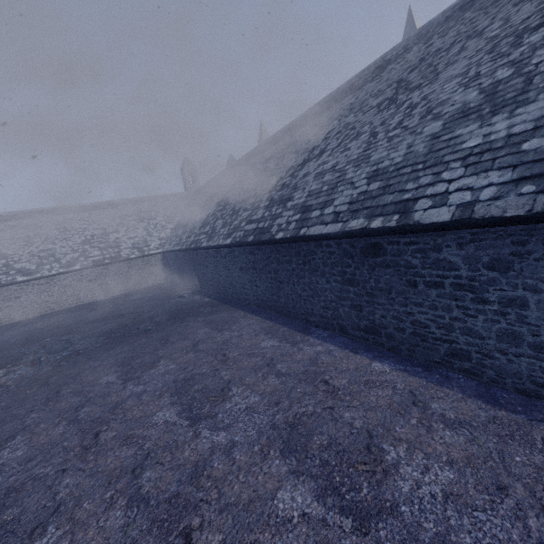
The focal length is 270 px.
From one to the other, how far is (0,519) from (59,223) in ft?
91.3

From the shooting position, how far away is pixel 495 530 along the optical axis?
272 cm

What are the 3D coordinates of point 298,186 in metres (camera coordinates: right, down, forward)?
(0.96, -3.07, 9.77)

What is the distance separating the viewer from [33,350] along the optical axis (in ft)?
39.5

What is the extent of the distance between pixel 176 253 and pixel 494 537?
21698 mm

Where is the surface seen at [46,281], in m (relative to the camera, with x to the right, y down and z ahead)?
(-17.71, 0.77, 21.34)

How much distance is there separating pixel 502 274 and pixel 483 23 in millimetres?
7285

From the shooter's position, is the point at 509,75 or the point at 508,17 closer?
the point at 509,75

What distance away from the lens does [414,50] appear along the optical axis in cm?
939

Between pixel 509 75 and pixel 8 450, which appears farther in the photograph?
pixel 8 450

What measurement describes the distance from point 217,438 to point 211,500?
3.62 ft

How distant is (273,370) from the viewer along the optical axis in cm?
652

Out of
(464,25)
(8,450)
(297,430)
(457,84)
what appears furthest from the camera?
(464,25)

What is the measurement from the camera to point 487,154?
4.56 meters

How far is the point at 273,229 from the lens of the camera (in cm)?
938

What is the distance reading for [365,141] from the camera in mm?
7902

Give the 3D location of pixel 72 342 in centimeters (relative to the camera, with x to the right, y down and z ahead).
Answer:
(-891, 314, 1216)

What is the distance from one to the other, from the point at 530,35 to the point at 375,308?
6.16 meters

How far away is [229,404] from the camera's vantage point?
556 centimetres

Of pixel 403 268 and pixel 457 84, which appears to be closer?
pixel 403 268

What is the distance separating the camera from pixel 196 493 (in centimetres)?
375

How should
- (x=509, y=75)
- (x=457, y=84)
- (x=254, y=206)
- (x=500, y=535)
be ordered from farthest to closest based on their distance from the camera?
(x=254, y=206) > (x=457, y=84) > (x=509, y=75) > (x=500, y=535)

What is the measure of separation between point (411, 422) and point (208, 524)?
3.17 m
